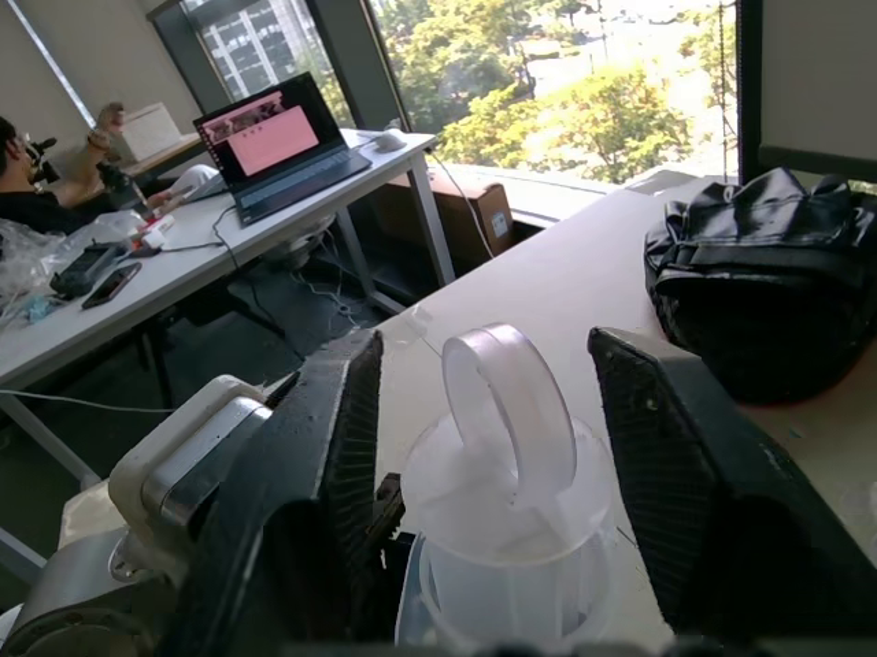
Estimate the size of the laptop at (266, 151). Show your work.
Actual size ≈ 23.8 cm
Opposite edges: (222, 173), (332, 119)
Size in pixels = sqrt((332 - 222)^2 + (173 - 119)^2) = 123 px
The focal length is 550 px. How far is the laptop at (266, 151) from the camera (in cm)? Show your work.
Distance from the camera = focal length * actual size / size in pixels = 550 * 23.8 / 123 = 106.4 cm
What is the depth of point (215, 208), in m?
1.125
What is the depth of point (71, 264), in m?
1.021
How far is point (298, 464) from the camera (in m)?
0.064
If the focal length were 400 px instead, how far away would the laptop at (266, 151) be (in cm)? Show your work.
Distance from the camera = focal length * actual size / size in pixels = 400 * 23.8 / 123 = 77.4 cm
